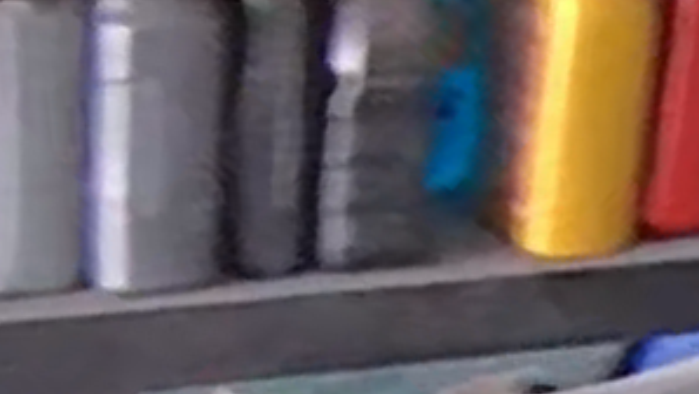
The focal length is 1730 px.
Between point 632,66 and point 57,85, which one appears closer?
point 57,85

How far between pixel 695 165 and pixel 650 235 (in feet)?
0.15

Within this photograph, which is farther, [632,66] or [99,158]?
[632,66]

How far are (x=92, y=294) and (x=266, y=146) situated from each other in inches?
4.53

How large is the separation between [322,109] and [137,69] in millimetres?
99

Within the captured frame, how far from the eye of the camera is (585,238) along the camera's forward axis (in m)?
0.97

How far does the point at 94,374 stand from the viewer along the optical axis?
2.918ft

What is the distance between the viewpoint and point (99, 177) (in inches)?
33.59

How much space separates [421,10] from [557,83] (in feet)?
0.30

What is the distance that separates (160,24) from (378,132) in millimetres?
130

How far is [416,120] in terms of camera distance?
2.965 ft

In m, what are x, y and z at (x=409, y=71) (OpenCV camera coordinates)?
(0.030, -0.064, 0.884)

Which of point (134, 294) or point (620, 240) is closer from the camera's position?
point (134, 294)

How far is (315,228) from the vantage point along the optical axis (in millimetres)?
906

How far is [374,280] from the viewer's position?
36.32 inches

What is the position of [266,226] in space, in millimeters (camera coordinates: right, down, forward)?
(-43, 15, 891)

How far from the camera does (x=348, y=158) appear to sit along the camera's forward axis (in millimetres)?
893

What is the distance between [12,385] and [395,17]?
0.27 m

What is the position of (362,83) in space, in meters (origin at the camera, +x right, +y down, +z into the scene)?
(0.006, -0.058, 0.879)

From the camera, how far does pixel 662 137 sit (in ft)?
3.18

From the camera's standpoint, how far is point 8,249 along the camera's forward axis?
33.70 inches
